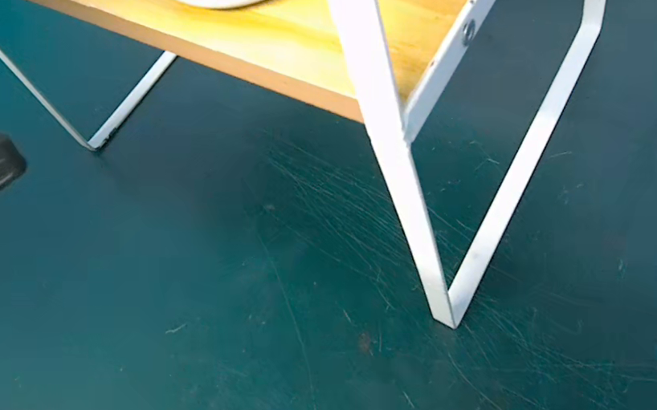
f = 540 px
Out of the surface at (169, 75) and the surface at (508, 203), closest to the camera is the surface at (508, 203).
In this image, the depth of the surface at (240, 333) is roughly 30 cm.
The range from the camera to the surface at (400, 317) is 29 cm.
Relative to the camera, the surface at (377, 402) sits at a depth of 27 cm.
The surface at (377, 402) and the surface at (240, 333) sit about 9 cm from each other.
